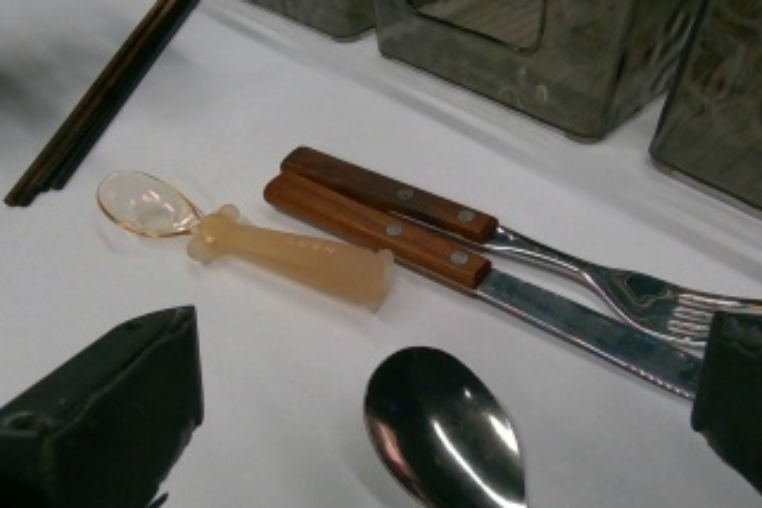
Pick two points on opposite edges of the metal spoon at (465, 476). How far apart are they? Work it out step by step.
Real span ≈ 2.9 cm
Edge pixels: (428, 504), (518, 437)
Span in pixels = √((518 − 428)² + (504 − 437)²) = 112 px
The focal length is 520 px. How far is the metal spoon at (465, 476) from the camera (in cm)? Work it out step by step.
Distance from the camera = focal length × real span / span in pixels = 520 × 2.9 / 112 = 13.5 cm
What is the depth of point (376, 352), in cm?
16.4
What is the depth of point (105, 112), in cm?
28.1
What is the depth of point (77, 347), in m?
0.176
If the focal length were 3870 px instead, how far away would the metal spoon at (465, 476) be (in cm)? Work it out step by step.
Distance from the camera = focal length × real span / span in pixels = 3870 × 2.9 / 112 = 100.2 cm
